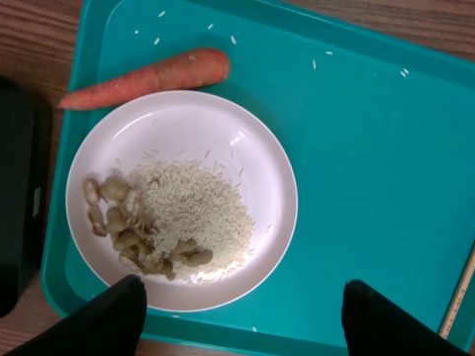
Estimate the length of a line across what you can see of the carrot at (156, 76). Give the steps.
Actual size ~ 12.1 cm
Opposite edges: (66, 96), (228, 61)
Size in pixels = sqrt((228 - 66)**2 + (96 - 61)**2) = 166 px
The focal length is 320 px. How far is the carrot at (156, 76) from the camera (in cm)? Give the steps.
Distance from the camera = focal length * actual size / size in pixels = 320 * 12.1 / 166 = 23.3 cm
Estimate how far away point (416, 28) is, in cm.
27.2
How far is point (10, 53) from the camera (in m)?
0.25
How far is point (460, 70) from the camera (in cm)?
27.1
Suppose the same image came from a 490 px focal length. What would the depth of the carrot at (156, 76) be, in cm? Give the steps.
Distance from the camera = focal length * actual size / size in pixels = 490 * 12.1 / 166 = 35.7 cm
